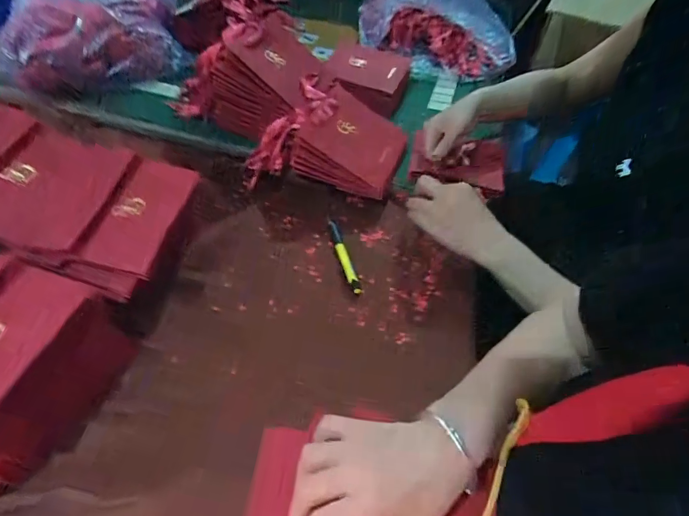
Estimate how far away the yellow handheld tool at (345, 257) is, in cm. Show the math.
Edge pixels: (328, 220), (359, 295)
Real size across the line of sight ≈ 10.2 cm
Size in the image = √((359 − 328)² + (295 − 220)²) = 81 px
Focal length ≈ 400 px
Distance = focal length × real size / size in the image = 400 × 10.2 / 81 = 50.4 cm
